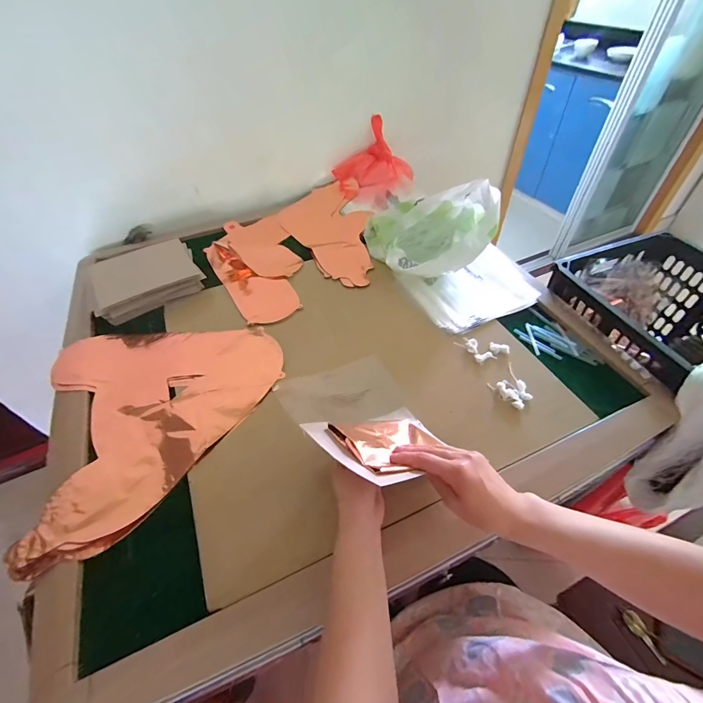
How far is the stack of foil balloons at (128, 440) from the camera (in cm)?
58.2
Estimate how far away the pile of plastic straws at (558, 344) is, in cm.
64.9
